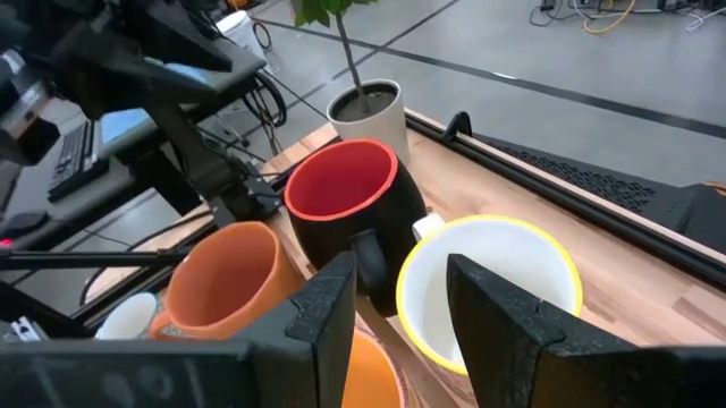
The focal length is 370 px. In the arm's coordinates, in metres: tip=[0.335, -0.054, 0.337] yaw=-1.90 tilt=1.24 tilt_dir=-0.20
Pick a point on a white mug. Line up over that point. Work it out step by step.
White mug: pixel (437, 286)
Going straight down, the gripper lands at: (448, 369)
Gap right in the picture ~ -0.001 m
Gap up in the picture ~ 0.055 m
Picture right, in the arm's axes = (cos(yaw), sin(yaw)) = (cos(-1.90), sin(-1.90)) = (-0.323, -0.946)
Picture up, in the arm's axes = (-sin(yaw), cos(yaw)) = (0.946, -0.323)
Move = gap right * picture right + gap up * picture up = -0.001 * (-0.323, -0.946) + 0.055 * (0.946, -0.323) = (0.052, -0.017) m
Goal = tip + move = (0.335, -0.054) + (0.052, -0.017) = (0.387, -0.071) m
Distance to move = sqrt(0.052**2 + (-0.017)**2) = 0.055 m
Lined up before moving (within 0.02 m)? 0.055 >= 0.02, so no
